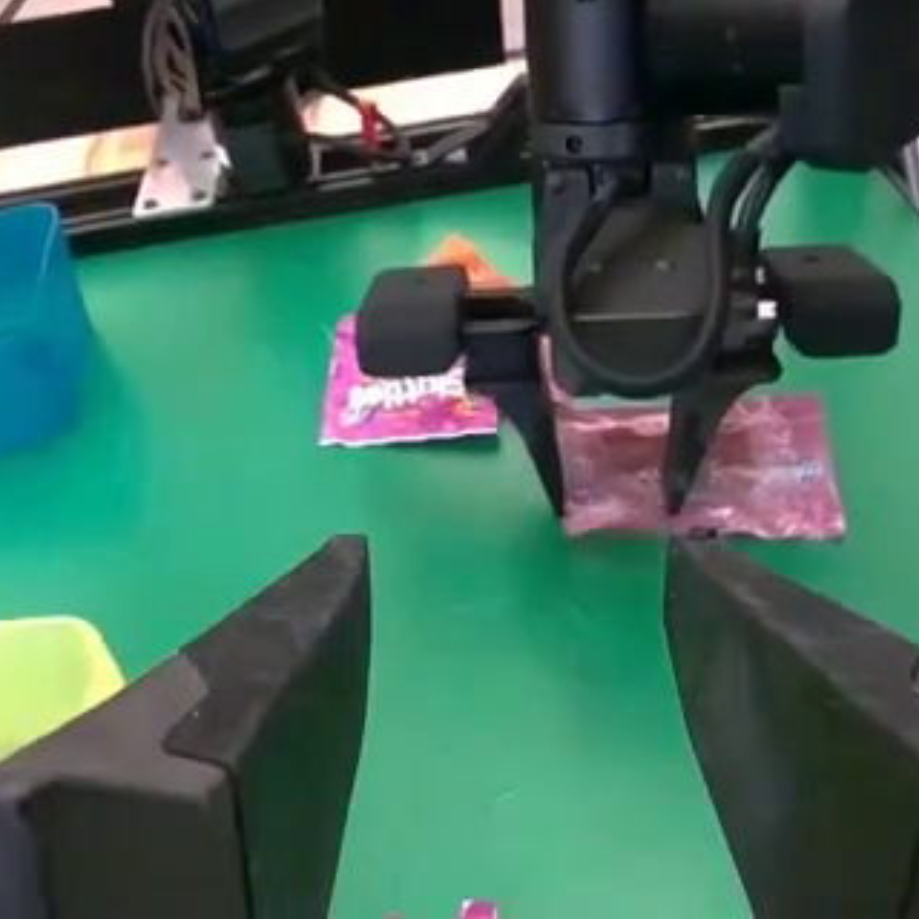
If the gripper were lined up over the magenta packet located at (x=386, y=412) but meant to reach the reddish-pink packet located at (x=762, y=498), which way should it shift in the image, left or right? -> right
Is the reddish-pink packet located at (x=762, y=498) closest to the left or right edge of the photo? -> right
